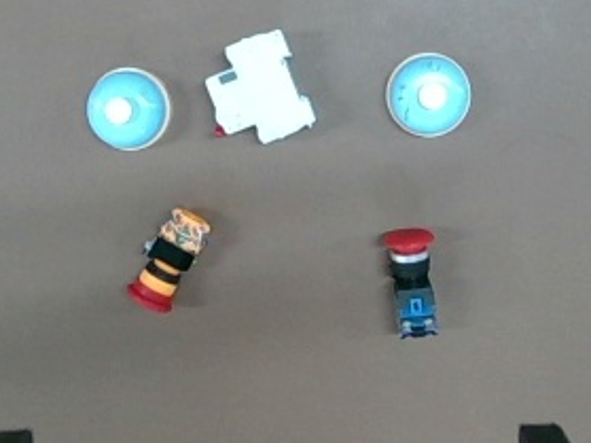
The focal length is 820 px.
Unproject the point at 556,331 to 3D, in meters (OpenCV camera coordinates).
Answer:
(0.207, 0.087, 0.654)

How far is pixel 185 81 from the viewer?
0.638 metres

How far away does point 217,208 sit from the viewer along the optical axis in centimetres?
65.5

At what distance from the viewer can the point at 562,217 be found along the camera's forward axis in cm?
63.7

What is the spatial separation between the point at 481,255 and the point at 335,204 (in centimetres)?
12.2

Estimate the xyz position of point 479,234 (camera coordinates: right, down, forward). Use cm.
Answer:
(14.5, 0.9, 64.4)

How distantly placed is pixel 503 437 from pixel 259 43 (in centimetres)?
36.9

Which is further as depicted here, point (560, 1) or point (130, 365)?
point (130, 365)

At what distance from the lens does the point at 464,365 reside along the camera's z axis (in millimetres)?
664

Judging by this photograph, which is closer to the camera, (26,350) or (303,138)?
(303,138)

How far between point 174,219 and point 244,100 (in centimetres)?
10.7

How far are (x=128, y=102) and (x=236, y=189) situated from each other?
10.9 centimetres

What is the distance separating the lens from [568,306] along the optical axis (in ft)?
2.130

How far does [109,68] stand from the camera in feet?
2.102

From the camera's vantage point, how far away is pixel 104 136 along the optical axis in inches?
24.28

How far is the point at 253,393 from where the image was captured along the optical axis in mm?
680

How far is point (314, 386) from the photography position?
67.5 cm

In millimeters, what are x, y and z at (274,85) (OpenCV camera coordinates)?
(-15, -100, 600)

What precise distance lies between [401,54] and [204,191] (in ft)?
0.618

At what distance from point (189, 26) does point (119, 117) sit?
3.61 inches

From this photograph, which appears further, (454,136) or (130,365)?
(130,365)
